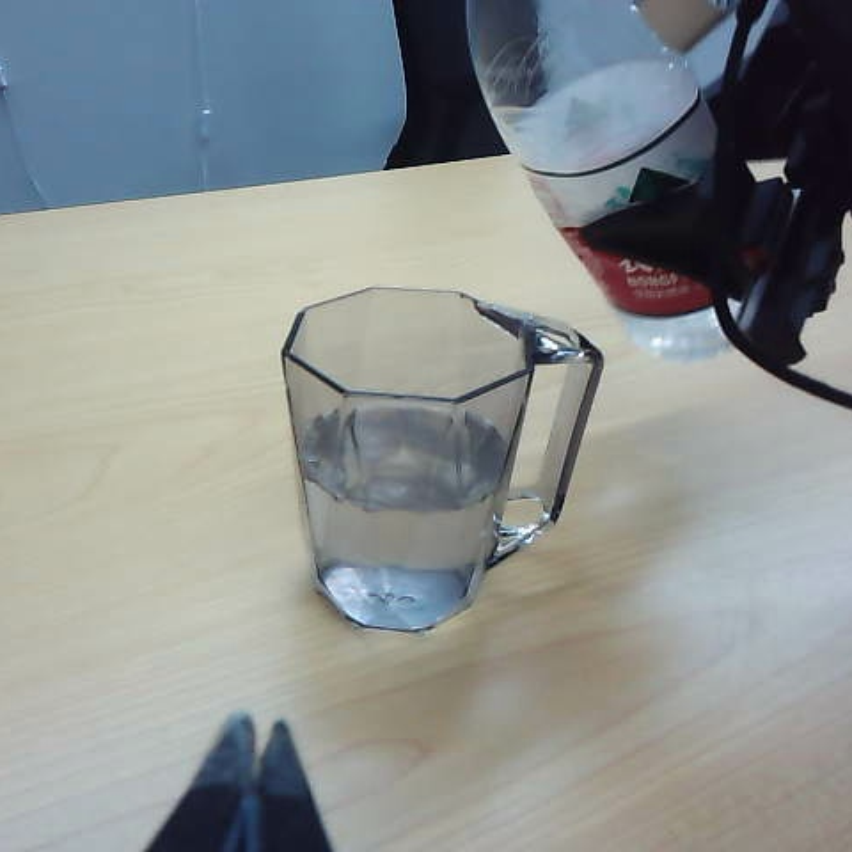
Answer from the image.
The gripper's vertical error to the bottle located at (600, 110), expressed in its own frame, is 1.6 inches up.
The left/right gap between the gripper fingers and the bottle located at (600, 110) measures 3.8 inches to the right.
